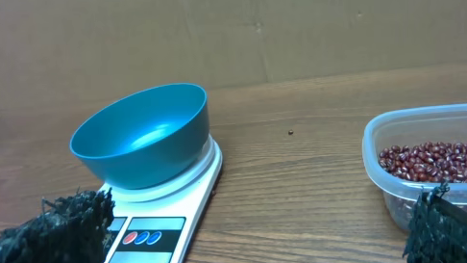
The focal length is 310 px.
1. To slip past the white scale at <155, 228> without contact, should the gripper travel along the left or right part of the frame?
right
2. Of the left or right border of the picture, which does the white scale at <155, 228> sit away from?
right
